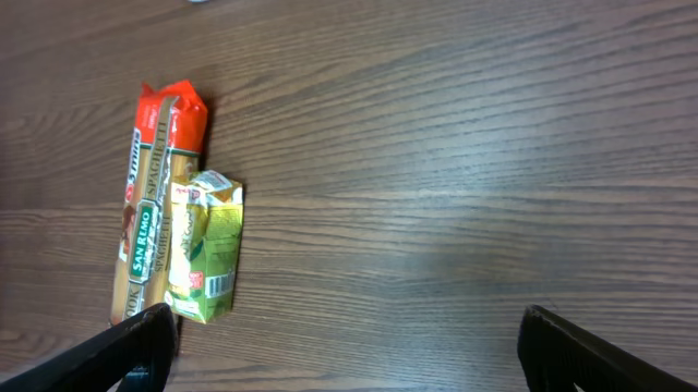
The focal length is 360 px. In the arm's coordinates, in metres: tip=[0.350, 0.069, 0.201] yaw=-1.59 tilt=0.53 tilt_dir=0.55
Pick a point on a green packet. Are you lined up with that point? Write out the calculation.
Green packet: at (207, 196)
Going straight down, the gripper lands at: (424, 239)
Gap right in the image ≈ -0.191 m
Gap up in the image ≈ 0.035 m
Image right, in the arm's axes = (cos(yaw), sin(yaw)) = (cos(-1.59), sin(-1.59)) = (-0.019, -1.000)
Image up, in the arm's axes = (-sin(yaw), cos(yaw)) = (1.000, -0.019)
Move = gap right × image right + gap up × image up = -0.191 × (-0.019, -1.000) + 0.035 × (1.000, -0.019) = (0.039, 0.190) m
Target = tip + move = (0.350, 0.069) + (0.039, 0.190) = (0.389, 0.259) m
Length of the move = √(0.039² + 0.190²) = 0.194 m
Lined up (within 0.02 m)? 0.194 ≥ 0.02, so no
